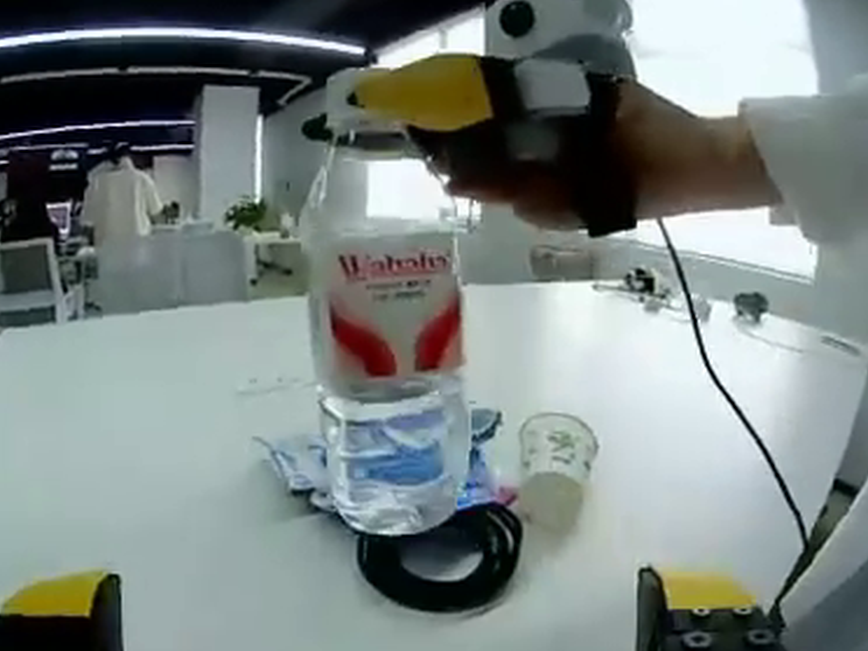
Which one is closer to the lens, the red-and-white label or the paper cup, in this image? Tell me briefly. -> Closer: the red-and-white label
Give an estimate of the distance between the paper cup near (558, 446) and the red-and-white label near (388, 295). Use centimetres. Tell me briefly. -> Close to 26.6cm.
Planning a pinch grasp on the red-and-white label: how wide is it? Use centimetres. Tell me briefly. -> Looks like 4.8cm.
